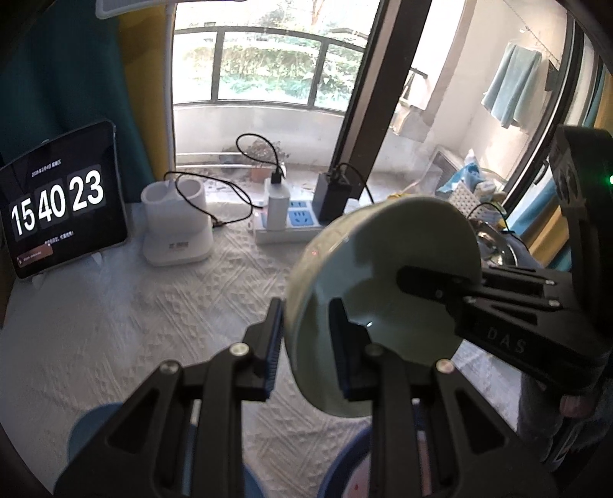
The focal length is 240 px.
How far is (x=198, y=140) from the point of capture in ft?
4.73

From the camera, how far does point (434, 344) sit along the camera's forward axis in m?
0.13

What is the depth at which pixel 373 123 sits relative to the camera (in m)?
0.39

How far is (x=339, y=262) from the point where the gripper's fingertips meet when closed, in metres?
0.04

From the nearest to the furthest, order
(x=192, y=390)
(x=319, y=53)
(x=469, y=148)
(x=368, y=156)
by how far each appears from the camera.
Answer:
(x=192, y=390) → (x=368, y=156) → (x=319, y=53) → (x=469, y=148)

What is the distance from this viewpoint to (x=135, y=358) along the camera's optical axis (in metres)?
0.18

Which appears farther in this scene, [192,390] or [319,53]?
[319,53]

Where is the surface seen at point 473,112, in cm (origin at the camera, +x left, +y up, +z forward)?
(-172.4, 137.7, 162.3)

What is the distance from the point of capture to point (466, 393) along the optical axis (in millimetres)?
50

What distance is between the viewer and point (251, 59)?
124.1cm

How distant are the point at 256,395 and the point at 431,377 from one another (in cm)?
6.0

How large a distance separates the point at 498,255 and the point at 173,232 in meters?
0.50

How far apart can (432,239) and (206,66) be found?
5.984ft

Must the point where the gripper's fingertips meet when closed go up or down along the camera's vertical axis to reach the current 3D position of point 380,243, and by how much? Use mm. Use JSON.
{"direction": "up", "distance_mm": 37}

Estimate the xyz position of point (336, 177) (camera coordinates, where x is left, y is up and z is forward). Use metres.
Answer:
(-0.043, 0.094, 0.304)

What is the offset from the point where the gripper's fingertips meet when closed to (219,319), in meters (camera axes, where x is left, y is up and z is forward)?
(0.096, -0.047, 0.115)

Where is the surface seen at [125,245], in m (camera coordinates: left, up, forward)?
(0.259, 0.003, 0.268)

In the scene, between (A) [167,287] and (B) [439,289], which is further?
(A) [167,287]

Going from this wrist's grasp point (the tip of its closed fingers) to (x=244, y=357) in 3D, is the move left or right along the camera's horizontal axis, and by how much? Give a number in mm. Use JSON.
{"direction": "left", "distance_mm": 21}

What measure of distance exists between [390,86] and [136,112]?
411mm

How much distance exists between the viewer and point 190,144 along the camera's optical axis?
1.45m

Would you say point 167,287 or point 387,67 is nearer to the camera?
point 167,287

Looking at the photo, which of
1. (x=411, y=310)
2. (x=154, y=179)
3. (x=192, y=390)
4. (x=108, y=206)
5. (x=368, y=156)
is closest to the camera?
(x=192, y=390)

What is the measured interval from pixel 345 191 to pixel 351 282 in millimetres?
194

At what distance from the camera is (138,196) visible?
11.82 inches

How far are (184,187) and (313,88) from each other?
172.3cm

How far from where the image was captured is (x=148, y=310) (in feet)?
0.74
